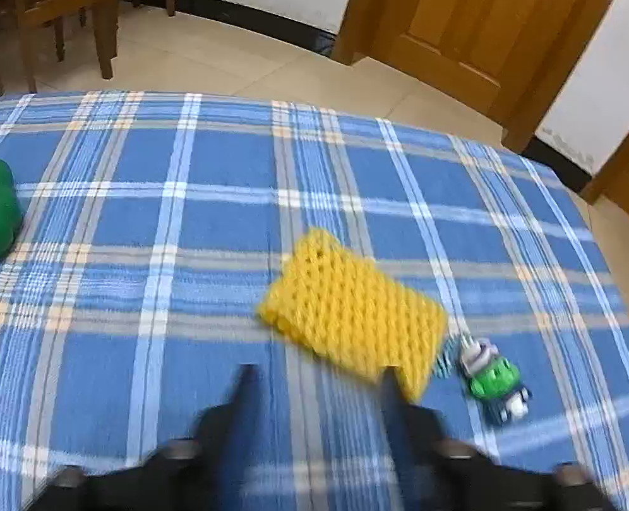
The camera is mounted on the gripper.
1. How far are the blue plaid tablecloth at (141,270) and the small green toy car at (494,386) from each other? Roughly is fine. Say it as you would aloud.
one hundred seventy-eight millimetres
2. Is the distance from the camera to the spot at pixel (48,419) greater than the distance to the blue plaid tablecloth at (141,270)?
no
3. At what distance from the camera does the small green toy car at (494,386) appear? Roughly is fine. Say it as you would aloud.
one hundred sixty millimetres
4. Could you estimate how far the spot at pixel (601,90) is from the camera? Roughly is fine. Say it as you would aloud.
one thousand one hundred sixty-three millimetres
5. I'd like to know the distance between the spot at pixel (585,364) and the spot at pixel (474,62). Roughly is fine. Say it as you would aloud.
one thousand seven hundred eighty-eight millimetres
6. How far is it from the spot at pixel (189,287) over to the spot at pixel (601,90)? Roughly is fine. Say it as you would aloud.
one thousand seven hundred twenty-three millimetres
7. which one is more distant the spot at pixel (189,287) or the spot at pixel (491,154)
the spot at pixel (491,154)
8. Out of the spot at pixel (585,364) and the spot at pixel (7,282), which is closer in?
the spot at pixel (7,282)
